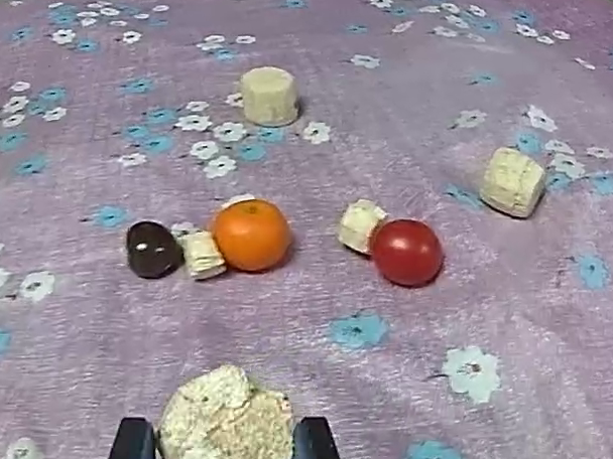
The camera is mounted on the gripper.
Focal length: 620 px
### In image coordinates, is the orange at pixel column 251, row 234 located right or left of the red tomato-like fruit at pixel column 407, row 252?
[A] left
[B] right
A

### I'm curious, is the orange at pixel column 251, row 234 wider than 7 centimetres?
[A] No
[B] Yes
A

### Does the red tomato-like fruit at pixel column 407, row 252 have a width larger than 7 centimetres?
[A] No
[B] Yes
A

